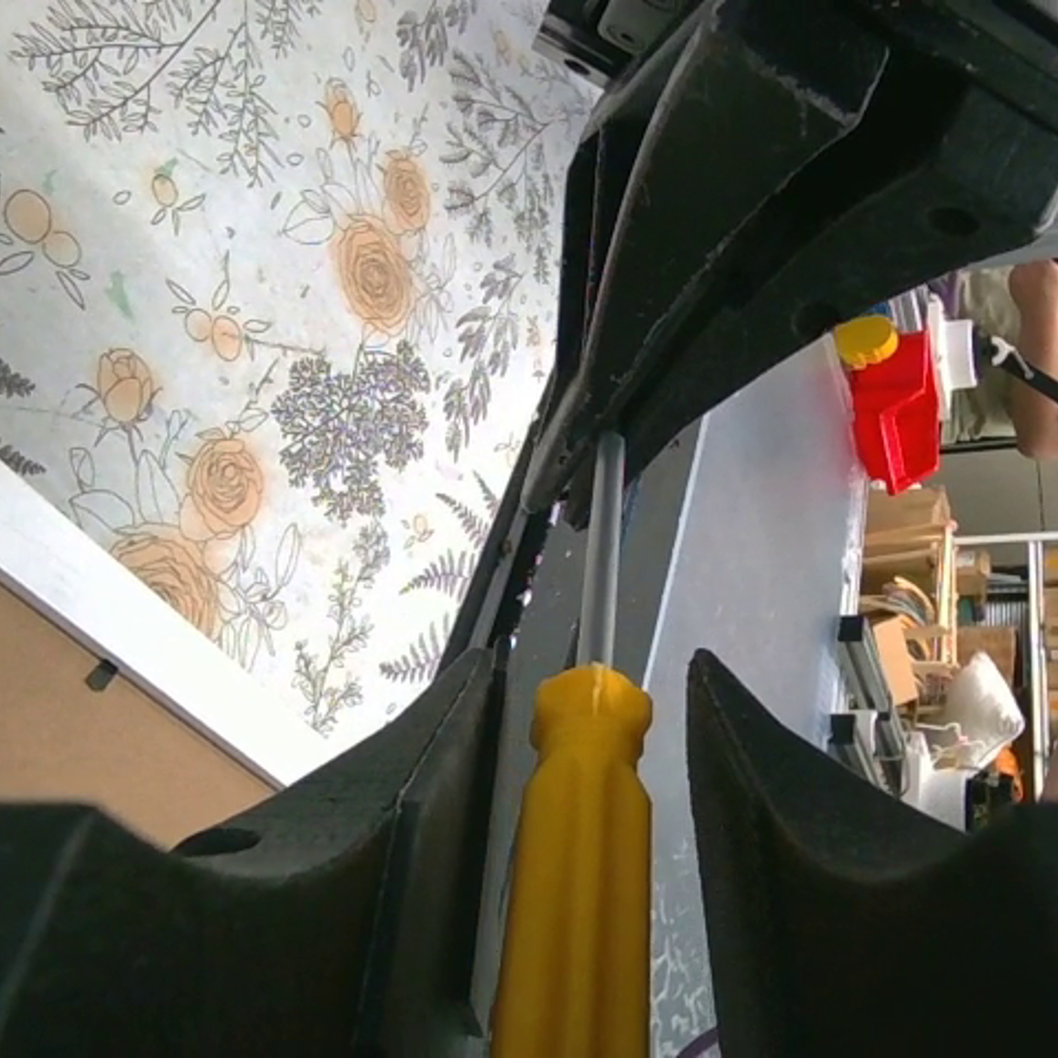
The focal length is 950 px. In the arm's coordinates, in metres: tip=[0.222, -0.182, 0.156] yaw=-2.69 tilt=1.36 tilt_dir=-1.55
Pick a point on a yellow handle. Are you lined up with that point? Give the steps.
Yellow handle: at (574, 953)
Where the gripper would land, going straight down: (80, 683)
Offset right in the picture ≈ -0.038 m (measured parallel to the ground, though from here the point appears right of the landing spot)
Offset up in the picture ≈ -0.036 m
Picture right, in the arm's axes = (cos(yaw), sin(yaw)) = (cos(-2.69), sin(-2.69)) = (-0.900, -0.436)
Picture up, in the arm's axes = (-sin(yaw), cos(yaw)) = (0.436, -0.900)
Move = offset right × picture right + offset up × picture up = -0.038 × (-0.900, -0.436) + (-0.036) × (0.436, -0.900) = (0.019, 0.049) m
New position = tip + move = (0.222, -0.182) + (0.019, 0.049) = (0.241, -0.133) m
Length of the move = √(0.019² + 0.049²) = 0.053 m
Lined up (within 0.02 m)? 0.053 ≥ 0.02, so no
